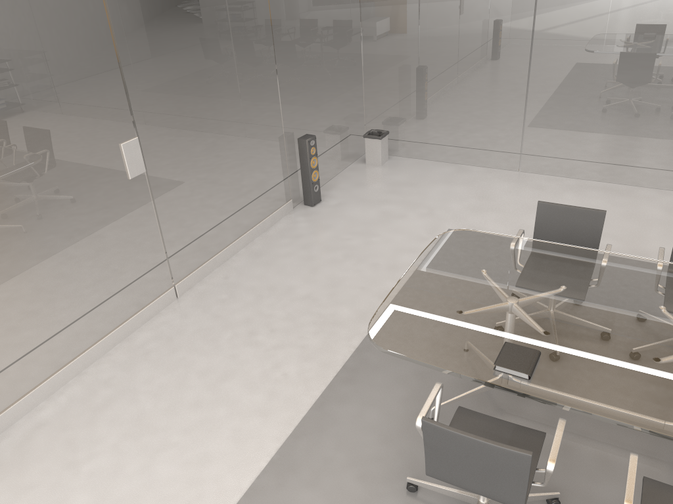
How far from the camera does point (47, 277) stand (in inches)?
139

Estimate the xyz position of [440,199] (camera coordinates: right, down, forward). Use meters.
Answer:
(1.04, -0.52, 5.85)

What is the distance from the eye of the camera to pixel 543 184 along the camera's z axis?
236 inches

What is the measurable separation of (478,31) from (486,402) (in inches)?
157

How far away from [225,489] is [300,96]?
379cm

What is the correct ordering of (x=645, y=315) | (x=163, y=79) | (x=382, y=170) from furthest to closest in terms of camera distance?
(x=382, y=170) > (x=163, y=79) > (x=645, y=315)

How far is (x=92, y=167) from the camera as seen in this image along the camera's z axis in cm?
366

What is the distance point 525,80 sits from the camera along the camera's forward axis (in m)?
5.87

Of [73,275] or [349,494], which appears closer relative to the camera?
[349,494]

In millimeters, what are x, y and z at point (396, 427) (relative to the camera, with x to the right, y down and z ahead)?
(338, 989, 3280)

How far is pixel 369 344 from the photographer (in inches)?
155

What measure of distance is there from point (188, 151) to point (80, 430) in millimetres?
2088

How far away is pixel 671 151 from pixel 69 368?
548cm

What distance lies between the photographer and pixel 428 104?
6.48m

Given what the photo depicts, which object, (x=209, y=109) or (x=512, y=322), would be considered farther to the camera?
(x=209, y=109)

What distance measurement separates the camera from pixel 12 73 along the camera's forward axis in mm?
3099

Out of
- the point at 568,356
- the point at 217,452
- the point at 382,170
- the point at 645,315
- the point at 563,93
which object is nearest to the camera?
the point at 568,356

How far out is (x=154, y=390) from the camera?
3684 millimetres

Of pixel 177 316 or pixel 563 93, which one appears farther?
pixel 563 93

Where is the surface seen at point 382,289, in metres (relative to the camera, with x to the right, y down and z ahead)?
(0.36, 0.29, 4.52)

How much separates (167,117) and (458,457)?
3.05m

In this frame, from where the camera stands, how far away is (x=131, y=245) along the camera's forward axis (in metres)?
4.07

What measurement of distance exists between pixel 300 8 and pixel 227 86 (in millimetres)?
1273
